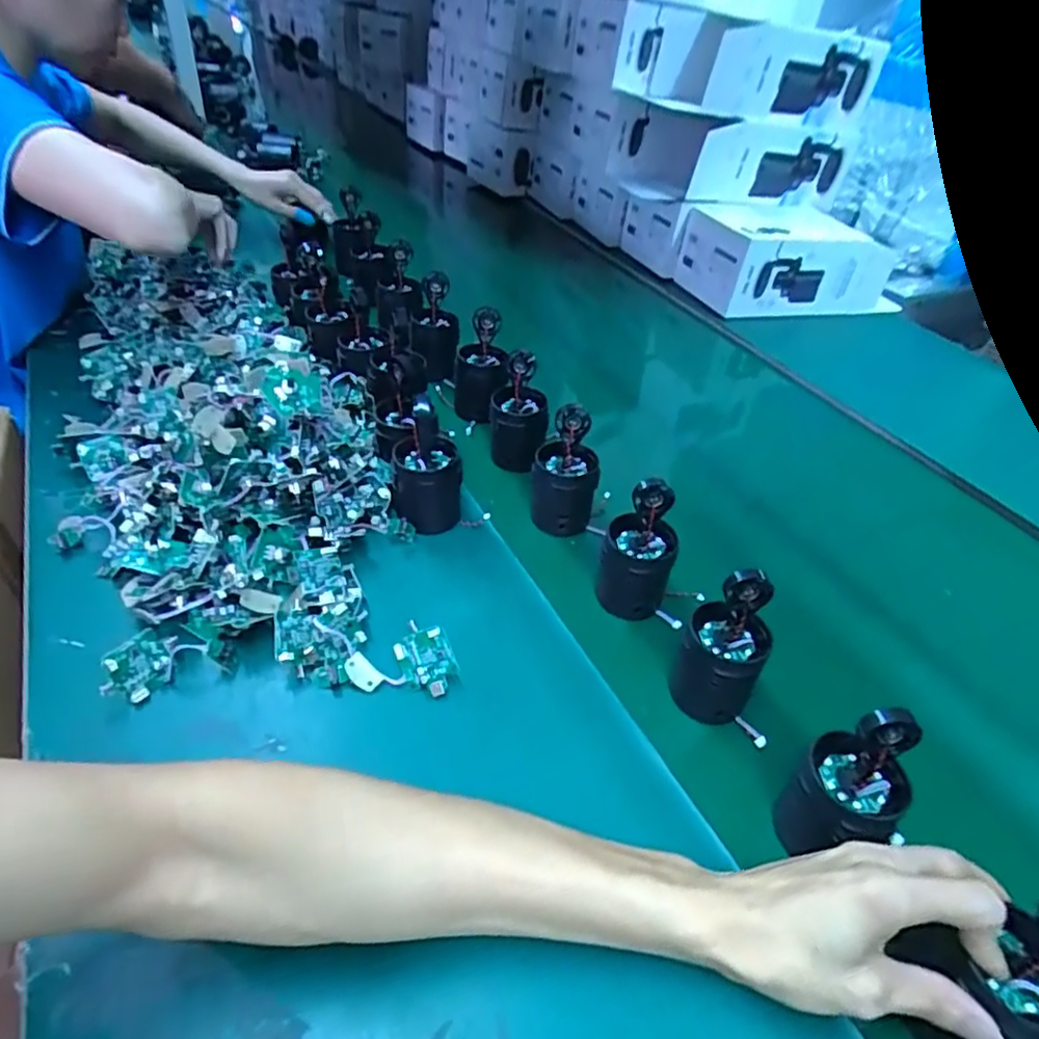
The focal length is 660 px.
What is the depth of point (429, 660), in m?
0.447
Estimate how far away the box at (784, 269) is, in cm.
103.5
